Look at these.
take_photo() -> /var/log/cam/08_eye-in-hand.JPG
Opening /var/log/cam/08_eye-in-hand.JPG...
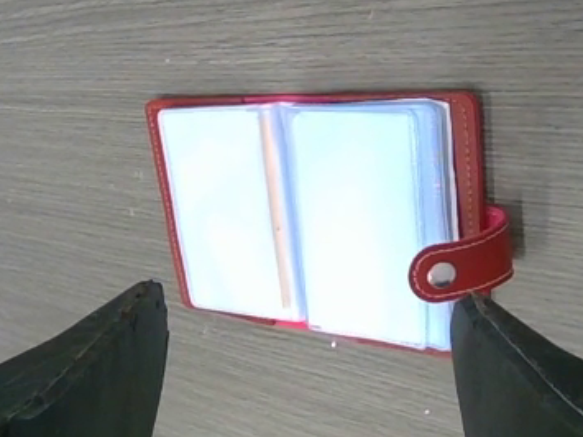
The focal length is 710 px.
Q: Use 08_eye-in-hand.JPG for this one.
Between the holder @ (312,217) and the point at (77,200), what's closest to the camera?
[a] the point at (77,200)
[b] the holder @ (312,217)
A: [b]
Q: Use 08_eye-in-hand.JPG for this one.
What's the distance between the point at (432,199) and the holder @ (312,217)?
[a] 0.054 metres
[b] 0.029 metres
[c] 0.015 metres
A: [a]
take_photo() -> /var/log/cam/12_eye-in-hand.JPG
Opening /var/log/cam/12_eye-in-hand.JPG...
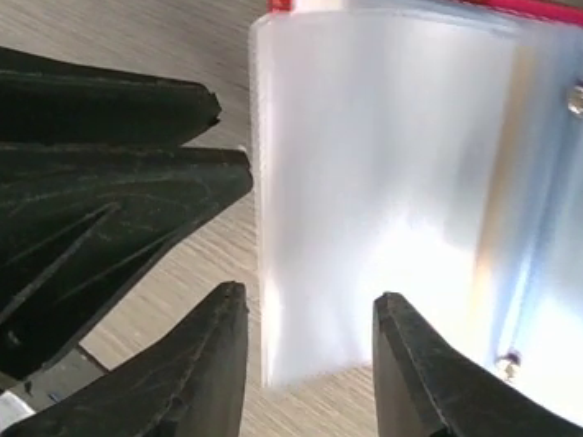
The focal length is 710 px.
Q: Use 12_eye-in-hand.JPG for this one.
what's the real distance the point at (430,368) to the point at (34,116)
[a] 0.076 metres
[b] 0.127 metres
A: [b]
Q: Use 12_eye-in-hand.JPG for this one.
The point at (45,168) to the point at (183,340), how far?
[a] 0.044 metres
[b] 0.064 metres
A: [b]
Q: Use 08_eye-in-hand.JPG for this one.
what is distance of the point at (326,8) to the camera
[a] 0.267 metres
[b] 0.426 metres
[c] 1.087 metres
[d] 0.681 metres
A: [a]
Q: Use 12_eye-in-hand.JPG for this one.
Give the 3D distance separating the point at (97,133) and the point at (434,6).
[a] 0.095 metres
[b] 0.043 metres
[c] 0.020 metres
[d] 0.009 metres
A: [a]
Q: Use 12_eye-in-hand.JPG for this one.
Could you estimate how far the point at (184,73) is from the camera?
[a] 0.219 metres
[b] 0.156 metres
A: [a]
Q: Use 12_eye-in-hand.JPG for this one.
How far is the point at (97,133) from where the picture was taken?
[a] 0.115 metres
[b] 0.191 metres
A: [b]
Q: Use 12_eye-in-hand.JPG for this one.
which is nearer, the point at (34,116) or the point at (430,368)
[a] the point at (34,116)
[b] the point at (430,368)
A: [b]
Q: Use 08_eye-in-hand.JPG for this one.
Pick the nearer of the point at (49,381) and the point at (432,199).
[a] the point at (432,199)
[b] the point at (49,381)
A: [b]
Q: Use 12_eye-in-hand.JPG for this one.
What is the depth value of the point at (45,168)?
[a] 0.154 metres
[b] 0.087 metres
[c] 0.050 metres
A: [a]
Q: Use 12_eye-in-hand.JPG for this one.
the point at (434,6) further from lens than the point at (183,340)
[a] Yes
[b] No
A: [a]
